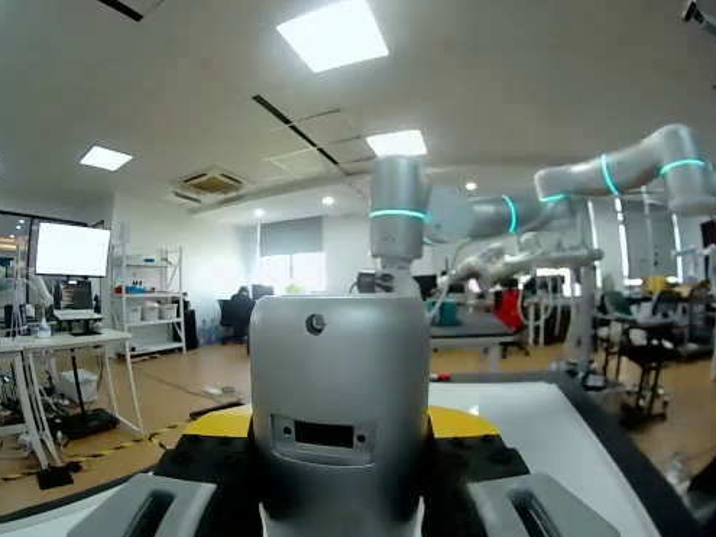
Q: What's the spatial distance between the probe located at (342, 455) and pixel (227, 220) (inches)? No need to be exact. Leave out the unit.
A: 236
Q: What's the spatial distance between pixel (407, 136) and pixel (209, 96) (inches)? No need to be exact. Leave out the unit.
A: 81
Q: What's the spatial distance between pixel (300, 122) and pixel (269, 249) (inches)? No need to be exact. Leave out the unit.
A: 130
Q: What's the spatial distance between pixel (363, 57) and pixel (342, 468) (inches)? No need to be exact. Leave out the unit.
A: 91
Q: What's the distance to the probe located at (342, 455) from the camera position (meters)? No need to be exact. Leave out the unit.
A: 0.07
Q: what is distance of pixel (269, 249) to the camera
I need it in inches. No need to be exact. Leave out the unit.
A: 223
